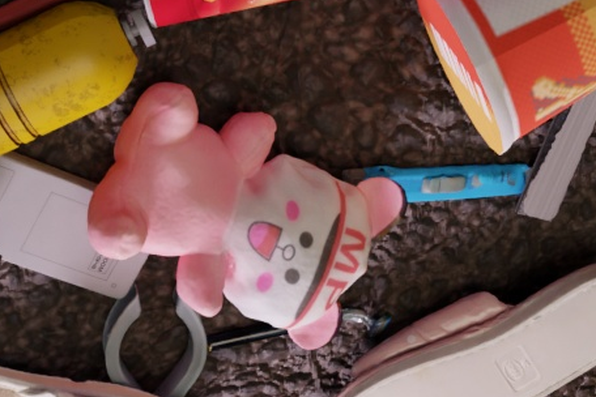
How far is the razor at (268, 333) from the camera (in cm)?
92.5
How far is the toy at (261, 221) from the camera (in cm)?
82.6
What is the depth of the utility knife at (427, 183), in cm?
89.5
